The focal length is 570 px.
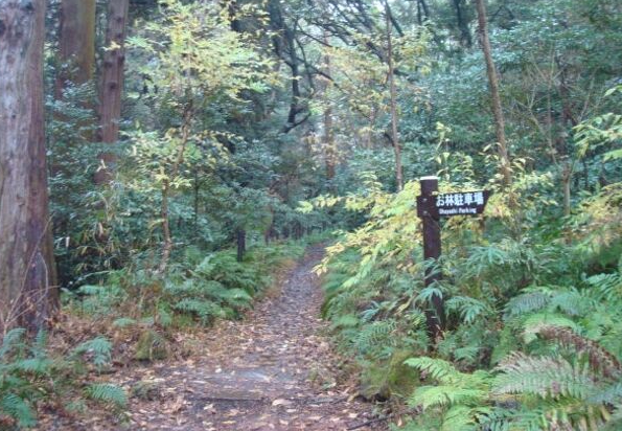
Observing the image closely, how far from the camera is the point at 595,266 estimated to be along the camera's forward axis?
5.47 meters

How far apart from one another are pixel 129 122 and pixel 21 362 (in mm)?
7960

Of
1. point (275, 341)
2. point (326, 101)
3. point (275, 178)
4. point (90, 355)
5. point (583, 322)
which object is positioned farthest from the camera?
point (275, 178)

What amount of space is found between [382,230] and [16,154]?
4420 mm

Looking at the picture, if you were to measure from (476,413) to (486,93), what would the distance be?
843cm

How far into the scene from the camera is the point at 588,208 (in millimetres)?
5574

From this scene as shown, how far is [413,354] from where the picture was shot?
5587 millimetres

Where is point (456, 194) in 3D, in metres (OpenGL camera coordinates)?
(1.40, 0.21, -5.53)

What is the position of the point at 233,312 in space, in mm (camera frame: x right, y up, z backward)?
(-1409, -1762, -10453)

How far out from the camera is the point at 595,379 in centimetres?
333

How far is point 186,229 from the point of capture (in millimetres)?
12314

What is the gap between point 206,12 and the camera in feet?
31.1

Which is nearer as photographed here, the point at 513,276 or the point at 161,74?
the point at 513,276

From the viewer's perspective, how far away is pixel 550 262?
5519mm

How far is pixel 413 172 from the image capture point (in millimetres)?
12536

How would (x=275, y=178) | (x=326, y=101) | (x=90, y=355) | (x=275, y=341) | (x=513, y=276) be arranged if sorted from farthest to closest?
(x=275, y=178)
(x=326, y=101)
(x=275, y=341)
(x=90, y=355)
(x=513, y=276)

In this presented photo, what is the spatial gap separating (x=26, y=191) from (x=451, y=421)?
5.62 meters

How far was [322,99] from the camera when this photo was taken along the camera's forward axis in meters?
14.8

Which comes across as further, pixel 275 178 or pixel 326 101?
pixel 275 178

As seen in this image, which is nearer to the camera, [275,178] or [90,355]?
[90,355]

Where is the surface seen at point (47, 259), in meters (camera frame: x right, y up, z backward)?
(-3.35, -0.56, -7.29)

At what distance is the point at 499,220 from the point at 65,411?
4.94 meters

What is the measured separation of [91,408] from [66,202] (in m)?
5.60
